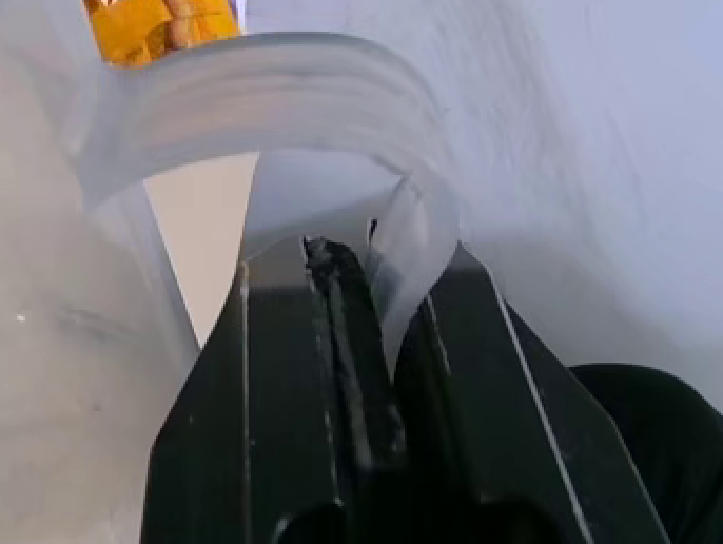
Operator: What is the depth value of point [686, 530]?
Robot: Depth: 85.8cm.
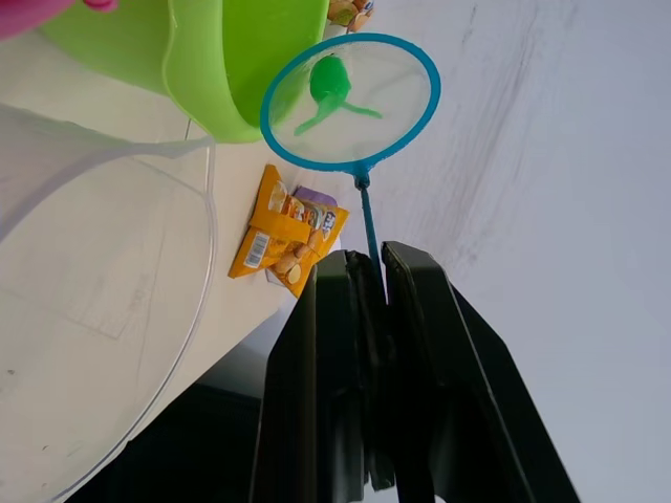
Operator: What is the depth value of point [468, 63]?
Robot: Depth: 66.7cm.
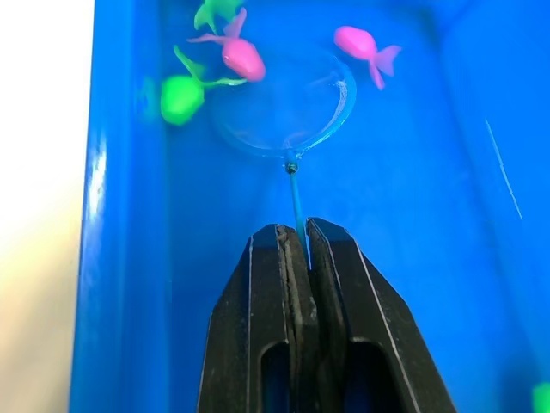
Operator: What is the depth value of point [486, 175]?
Robot: Depth: 18.1cm.
